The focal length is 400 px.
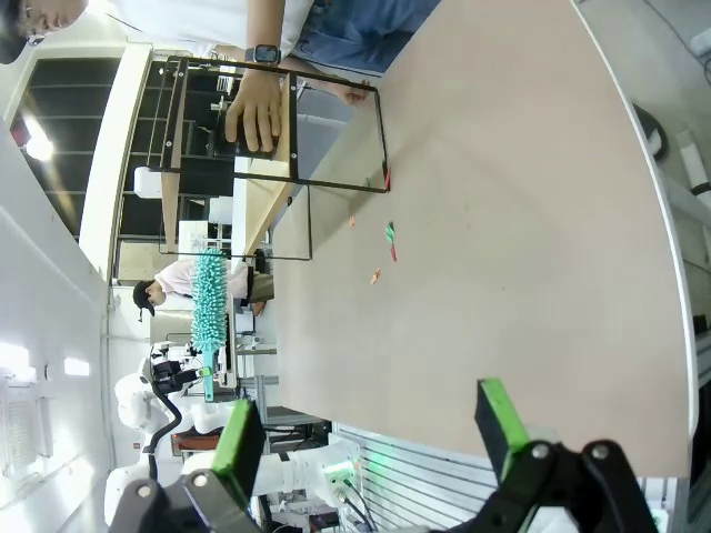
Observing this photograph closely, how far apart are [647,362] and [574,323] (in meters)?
0.08

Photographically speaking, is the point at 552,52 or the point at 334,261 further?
the point at 334,261

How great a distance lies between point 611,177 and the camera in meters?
0.27

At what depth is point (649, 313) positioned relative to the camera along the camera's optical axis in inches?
9.45

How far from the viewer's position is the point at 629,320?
10.12 inches

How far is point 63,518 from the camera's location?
2486 mm

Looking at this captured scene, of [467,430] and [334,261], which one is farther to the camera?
[334,261]

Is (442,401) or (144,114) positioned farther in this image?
(144,114)

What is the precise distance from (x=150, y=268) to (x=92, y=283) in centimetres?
123.3

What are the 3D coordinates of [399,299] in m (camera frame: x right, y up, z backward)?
(0.063, -0.036, -0.582)

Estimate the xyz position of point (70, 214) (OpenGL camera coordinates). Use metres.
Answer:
(-4.072, 0.852, -4.650)

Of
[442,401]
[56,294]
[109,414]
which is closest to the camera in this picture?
[442,401]

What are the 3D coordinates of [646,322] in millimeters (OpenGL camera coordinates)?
(216, -36, -242)

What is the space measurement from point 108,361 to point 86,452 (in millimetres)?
1700

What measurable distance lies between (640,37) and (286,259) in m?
1.13

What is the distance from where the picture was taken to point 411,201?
55.7cm

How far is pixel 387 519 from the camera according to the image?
86.4 cm

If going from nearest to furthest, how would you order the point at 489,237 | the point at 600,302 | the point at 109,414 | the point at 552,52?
the point at 600,302, the point at 552,52, the point at 489,237, the point at 109,414

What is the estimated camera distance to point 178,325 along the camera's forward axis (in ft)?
17.85

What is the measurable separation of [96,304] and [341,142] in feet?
17.28

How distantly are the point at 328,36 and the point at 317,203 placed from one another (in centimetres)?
39.0

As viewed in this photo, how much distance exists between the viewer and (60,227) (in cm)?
333.7

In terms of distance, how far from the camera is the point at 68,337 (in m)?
3.52
